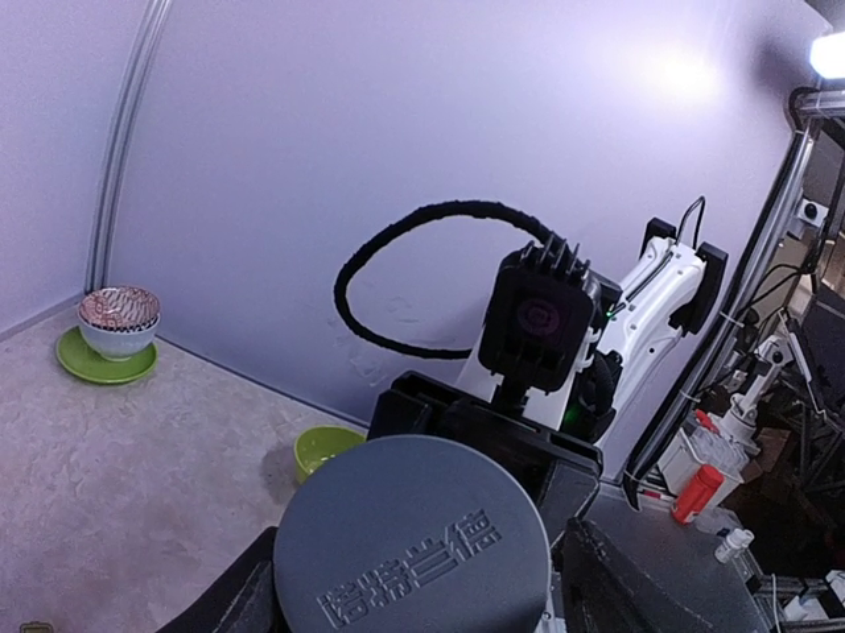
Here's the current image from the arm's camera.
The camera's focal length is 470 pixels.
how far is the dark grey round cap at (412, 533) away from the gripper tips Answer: About 2.2 centimetres.
